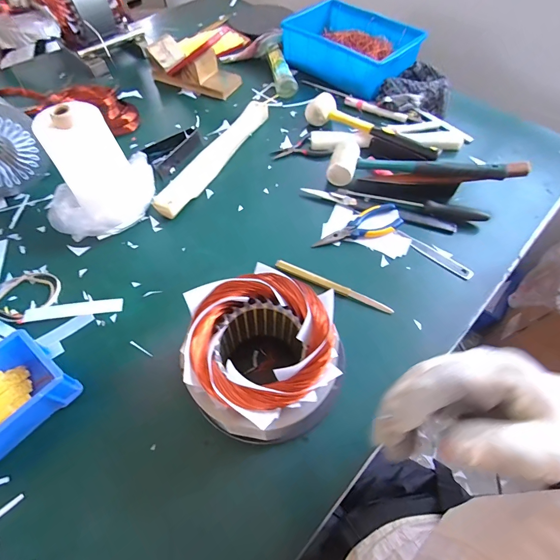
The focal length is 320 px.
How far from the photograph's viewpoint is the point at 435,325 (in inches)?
17.86

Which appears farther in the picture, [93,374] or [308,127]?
[308,127]

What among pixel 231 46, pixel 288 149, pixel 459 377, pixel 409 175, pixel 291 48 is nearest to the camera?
pixel 459 377

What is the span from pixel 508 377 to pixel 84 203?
573mm

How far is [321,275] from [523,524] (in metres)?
0.342

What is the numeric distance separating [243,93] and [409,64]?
1.302 ft

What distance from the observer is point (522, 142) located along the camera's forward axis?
667mm

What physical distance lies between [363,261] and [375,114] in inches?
16.39

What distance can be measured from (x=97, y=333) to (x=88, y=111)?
0.300 m

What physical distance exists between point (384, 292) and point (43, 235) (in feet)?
1.827

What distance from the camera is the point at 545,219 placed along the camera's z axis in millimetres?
544

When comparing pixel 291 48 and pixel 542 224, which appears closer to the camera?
pixel 542 224

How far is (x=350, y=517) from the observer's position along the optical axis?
17.74 inches

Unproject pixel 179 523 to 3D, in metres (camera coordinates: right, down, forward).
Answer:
(-0.108, 0.262, 0.343)

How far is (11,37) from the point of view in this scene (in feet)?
3.330

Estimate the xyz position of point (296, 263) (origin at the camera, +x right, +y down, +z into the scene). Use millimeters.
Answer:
(26, -26, 506)

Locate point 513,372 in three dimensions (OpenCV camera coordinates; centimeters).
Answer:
(12.8, 5.1, 17.2)

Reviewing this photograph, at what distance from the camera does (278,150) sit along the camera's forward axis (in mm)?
651

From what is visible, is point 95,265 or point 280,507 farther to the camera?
point 95,265

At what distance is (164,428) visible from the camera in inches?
15.20

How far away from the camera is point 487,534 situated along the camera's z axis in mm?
239

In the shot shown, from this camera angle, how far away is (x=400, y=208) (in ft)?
1.824

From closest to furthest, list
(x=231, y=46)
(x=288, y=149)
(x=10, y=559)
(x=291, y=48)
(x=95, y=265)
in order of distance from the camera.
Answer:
(x=10, y=559) < (x=95, y=265) < (x=288, y=149) < (x=291, y=48) < (x=231, y=46)
